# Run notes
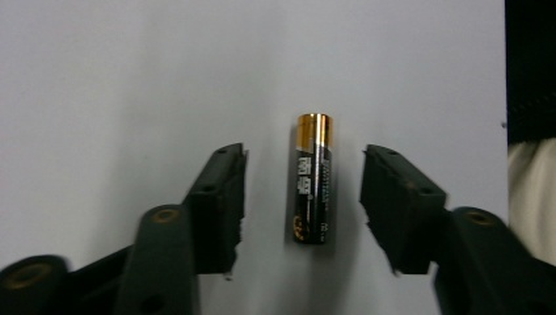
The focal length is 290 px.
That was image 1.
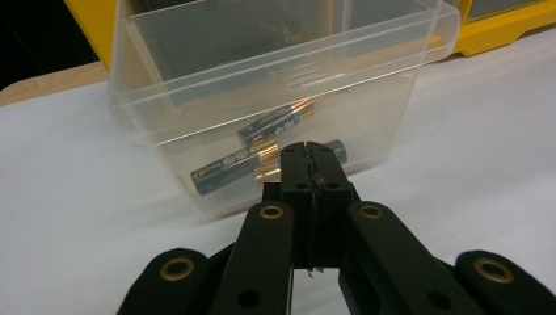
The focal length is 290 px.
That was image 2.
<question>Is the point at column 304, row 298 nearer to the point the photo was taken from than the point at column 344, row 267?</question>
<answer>no</answer>
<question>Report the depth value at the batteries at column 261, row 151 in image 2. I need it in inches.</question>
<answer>I'd say 4.9 inches.</answer>
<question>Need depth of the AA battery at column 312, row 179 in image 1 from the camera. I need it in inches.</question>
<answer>About 4.2 inches from the camera.</answer>
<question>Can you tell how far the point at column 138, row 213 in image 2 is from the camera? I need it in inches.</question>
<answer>Roughly 6.8 inches.</answer>
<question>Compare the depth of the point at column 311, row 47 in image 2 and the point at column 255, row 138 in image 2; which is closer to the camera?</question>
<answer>Pretty sure it's the point at column 311, row 47 in image 2.</answer>
